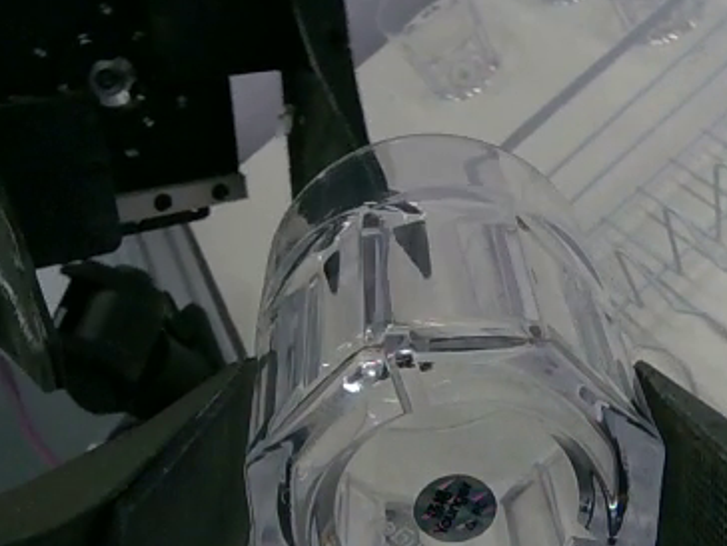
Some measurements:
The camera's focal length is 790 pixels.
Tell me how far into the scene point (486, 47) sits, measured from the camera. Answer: About 0.667m from the camera.
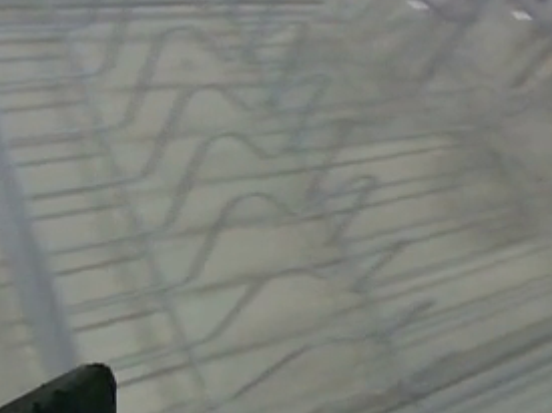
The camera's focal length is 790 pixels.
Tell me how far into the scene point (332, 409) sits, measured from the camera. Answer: About 0.411m from the camera.
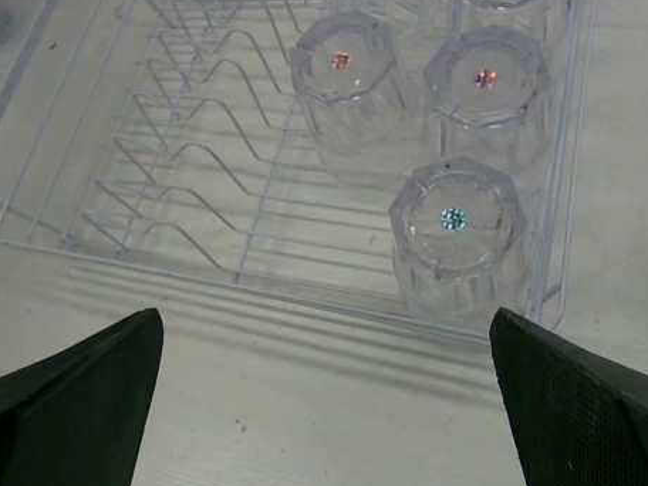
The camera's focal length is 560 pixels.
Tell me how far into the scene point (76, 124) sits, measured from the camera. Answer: About 0.526m from the camera.
